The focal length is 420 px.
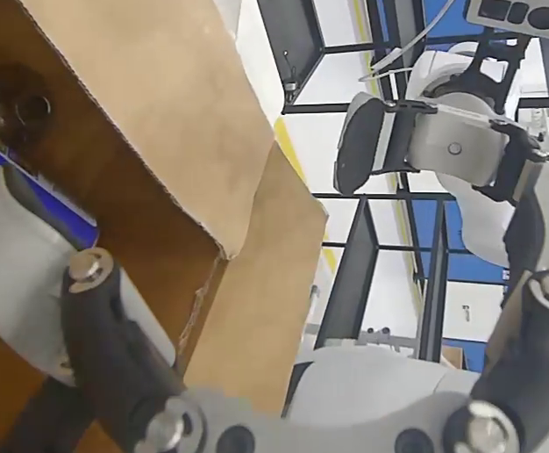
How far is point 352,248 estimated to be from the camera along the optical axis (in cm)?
172.7

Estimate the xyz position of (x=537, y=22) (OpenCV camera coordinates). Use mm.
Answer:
(155, -119, 214)

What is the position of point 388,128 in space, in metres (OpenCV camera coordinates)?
(0.068, -0.058, 0.244)

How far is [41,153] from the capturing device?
1.085 feet

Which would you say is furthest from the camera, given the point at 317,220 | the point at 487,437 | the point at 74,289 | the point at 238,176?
the point at 317,220

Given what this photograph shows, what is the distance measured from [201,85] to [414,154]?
14.2 centimetres

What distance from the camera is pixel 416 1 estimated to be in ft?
3.383

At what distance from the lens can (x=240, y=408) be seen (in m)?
0.068

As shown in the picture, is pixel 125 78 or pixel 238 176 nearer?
pixel 125 78

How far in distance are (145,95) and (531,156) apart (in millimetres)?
211

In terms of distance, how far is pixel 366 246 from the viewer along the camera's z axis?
1845 millimetres

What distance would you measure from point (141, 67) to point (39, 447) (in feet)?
0.545

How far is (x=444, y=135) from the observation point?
0.252 metres

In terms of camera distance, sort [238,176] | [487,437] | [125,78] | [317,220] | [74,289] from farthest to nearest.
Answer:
[317,220] > [238,176] > [125,78] > [74,289] > [487,437]

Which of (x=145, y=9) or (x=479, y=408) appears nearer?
(x=479, y=408)

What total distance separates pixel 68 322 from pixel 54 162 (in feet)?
0.999

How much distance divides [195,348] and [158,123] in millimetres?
134

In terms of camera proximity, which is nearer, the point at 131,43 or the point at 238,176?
the point at 131,43

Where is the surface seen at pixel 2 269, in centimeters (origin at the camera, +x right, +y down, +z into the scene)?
(-5.0, 0.8, 8.4)

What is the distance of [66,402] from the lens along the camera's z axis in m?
0.093

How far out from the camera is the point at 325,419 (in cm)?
56.4

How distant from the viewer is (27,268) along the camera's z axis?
0.084m

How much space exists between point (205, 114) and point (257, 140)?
0.070 m
